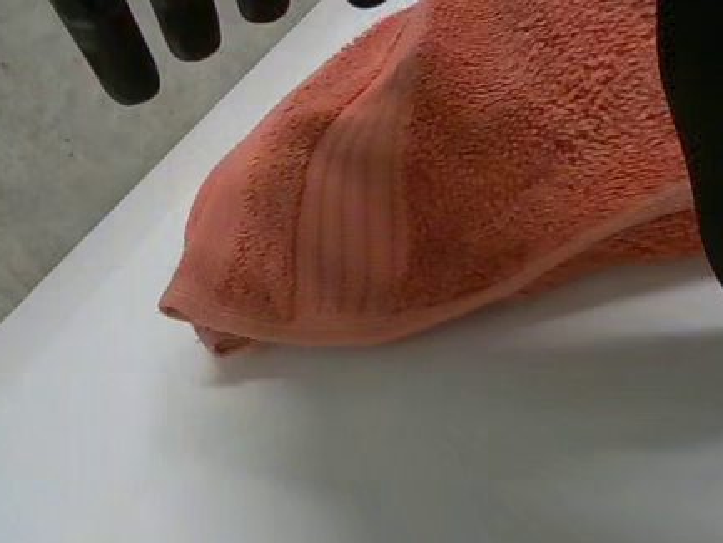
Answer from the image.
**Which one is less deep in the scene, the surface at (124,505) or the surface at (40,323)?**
It's the surface at (124,505).

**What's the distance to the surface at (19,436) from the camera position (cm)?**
Roughly 29.3cm from the viewpoint.

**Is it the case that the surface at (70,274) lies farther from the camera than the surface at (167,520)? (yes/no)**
yes

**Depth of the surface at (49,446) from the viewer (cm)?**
Approximately 26.3cm.

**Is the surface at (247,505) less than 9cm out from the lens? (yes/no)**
no

